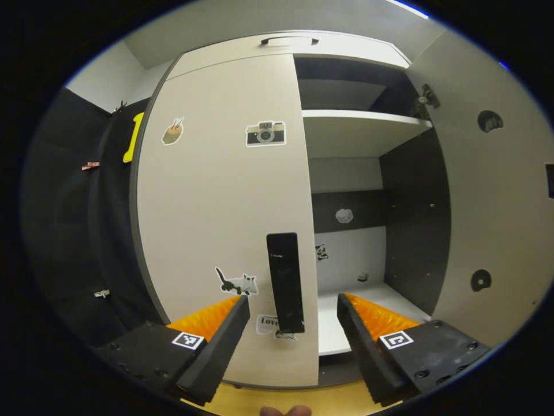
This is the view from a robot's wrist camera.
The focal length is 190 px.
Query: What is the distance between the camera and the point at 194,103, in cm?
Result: Maybe 22.5cm.
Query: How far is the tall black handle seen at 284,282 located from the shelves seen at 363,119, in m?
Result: That's roughly 0.293m.
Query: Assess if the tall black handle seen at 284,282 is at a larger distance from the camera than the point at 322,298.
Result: No.
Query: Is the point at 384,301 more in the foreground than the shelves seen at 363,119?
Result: No.
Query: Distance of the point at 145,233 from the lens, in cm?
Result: Roughly 22.5cm.
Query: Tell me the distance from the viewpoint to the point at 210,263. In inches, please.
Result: Depth: 8.6in.
